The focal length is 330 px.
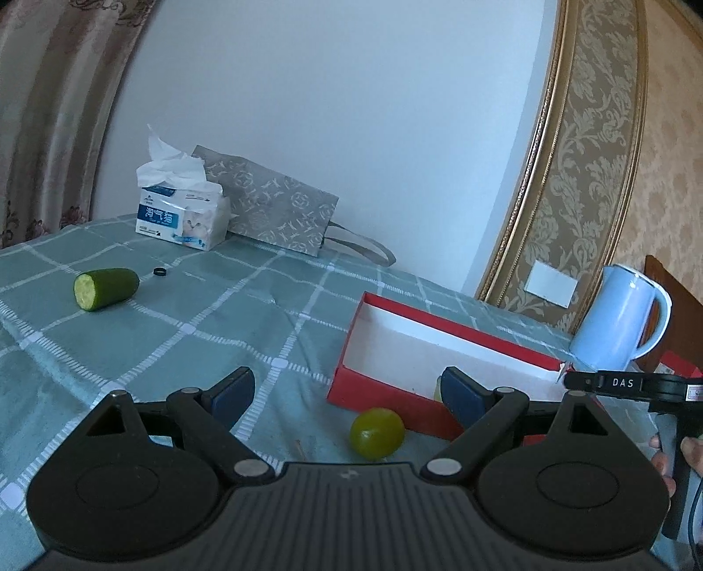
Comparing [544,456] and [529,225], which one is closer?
[544,456]

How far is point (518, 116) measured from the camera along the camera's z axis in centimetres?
74.8

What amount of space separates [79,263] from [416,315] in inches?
16.22

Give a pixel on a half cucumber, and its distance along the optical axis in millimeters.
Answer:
(105, 288), 226 millimeters

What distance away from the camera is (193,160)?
412mm

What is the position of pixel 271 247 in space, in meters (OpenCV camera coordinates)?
(-0.140, -0.082, 0.581)

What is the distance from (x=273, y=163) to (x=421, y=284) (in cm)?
50.5

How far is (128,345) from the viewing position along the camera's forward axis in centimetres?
21.0

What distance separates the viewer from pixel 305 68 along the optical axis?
2.430 ft

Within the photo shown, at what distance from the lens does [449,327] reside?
40.5 centimetres

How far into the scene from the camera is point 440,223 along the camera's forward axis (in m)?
0.855

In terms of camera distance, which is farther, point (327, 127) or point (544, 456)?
point (327, 127)

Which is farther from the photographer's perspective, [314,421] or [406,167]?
[406,167]

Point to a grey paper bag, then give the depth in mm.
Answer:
[281,211], 565 mm

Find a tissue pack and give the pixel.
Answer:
(180, 215)

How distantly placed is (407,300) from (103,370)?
18.04 inches

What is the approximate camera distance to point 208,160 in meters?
0.529

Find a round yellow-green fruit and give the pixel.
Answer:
(377,432)

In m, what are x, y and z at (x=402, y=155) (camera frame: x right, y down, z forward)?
(0.140, -0.361, 0.806)

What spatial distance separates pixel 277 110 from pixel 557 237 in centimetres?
84.2

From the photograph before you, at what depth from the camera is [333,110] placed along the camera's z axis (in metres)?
0.776
